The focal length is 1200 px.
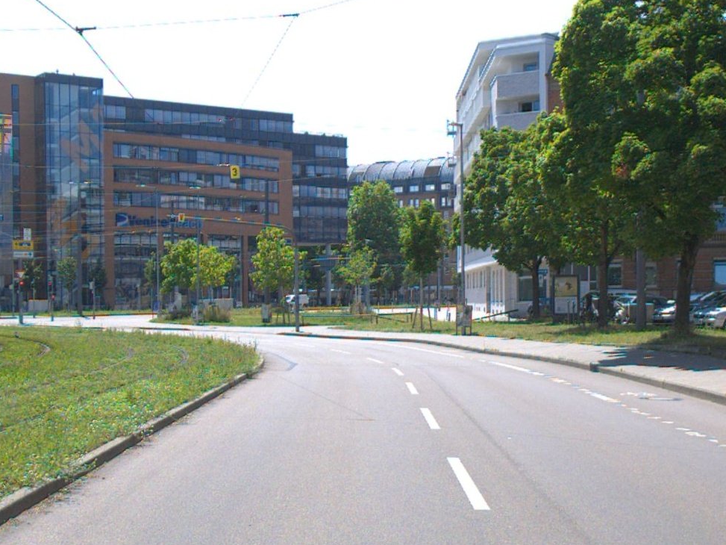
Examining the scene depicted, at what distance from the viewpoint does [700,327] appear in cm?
3764

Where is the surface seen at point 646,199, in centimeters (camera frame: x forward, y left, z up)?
(3439, -812, 199)

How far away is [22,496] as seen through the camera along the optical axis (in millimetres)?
8890

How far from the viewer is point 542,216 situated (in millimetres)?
52219

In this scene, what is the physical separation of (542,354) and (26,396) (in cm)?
2124

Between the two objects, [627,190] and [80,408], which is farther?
[627,190]

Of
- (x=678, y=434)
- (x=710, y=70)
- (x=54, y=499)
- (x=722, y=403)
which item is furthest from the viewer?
(x=710, y=70)

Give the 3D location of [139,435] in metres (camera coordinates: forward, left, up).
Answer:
(12.80, 2.38, -1.65)

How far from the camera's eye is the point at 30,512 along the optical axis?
28.5 ft

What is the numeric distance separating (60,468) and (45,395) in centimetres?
892

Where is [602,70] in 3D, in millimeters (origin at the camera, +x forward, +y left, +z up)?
(35535, -7065, 5673)

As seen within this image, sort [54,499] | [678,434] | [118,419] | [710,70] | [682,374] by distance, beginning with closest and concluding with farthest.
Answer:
[54,499] → [118,419] → [678,434] → [682,374] → [710,70]

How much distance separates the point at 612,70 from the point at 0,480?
98.6 feet

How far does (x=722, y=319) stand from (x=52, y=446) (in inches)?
1386

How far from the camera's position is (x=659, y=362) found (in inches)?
1170

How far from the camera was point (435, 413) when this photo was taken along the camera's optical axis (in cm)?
1749

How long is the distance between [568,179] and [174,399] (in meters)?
18.3

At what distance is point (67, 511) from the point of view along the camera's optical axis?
900cm

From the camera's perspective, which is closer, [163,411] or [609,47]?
[163,411]

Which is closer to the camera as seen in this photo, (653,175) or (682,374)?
(682,374)

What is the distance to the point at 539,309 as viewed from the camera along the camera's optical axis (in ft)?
236

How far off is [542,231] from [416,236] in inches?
384

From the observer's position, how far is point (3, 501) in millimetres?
8732
